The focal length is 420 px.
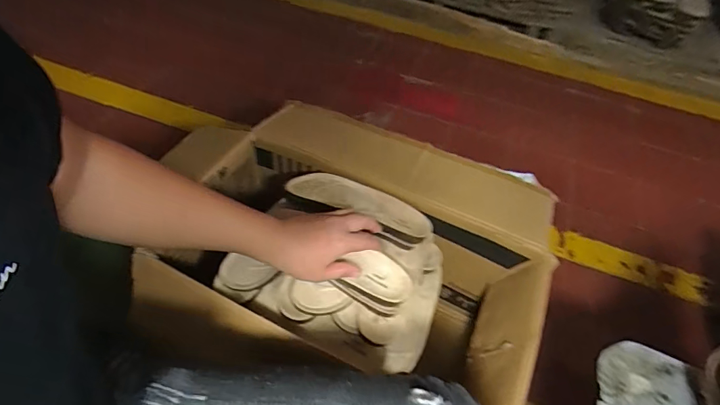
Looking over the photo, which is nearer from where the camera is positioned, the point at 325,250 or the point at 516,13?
the point at 325,250

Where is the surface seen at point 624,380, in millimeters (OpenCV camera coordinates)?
(291, 195, 458)

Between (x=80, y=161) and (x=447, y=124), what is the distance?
3.959 ft

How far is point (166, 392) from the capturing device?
367mm

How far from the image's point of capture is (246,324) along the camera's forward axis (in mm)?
599

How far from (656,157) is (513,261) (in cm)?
98.3

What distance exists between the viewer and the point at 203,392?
0.369 metres

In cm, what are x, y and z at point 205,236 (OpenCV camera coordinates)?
(-18.8, 4.2, 50.7)

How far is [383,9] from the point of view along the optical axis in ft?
5.503

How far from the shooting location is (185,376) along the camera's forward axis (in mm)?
384

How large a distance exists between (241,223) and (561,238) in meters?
0.953

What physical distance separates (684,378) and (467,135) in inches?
42.34

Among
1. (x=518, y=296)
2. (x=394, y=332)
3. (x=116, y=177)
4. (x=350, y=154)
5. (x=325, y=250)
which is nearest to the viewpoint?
(x=116, y=177)

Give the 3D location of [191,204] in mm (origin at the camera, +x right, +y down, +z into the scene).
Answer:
(-193, 2, 476)

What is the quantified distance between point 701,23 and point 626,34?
0.266 meters

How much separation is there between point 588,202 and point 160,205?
1189mm

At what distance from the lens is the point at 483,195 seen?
0.841 metres

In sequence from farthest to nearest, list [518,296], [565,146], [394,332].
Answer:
[565,146], [518,296], [394,332]

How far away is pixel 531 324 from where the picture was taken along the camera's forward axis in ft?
2.026

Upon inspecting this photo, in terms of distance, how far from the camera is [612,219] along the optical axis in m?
1.207

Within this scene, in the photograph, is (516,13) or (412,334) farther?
(516,13)

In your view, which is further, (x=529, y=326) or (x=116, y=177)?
(x=529, y=326)

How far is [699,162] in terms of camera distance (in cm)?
140.7
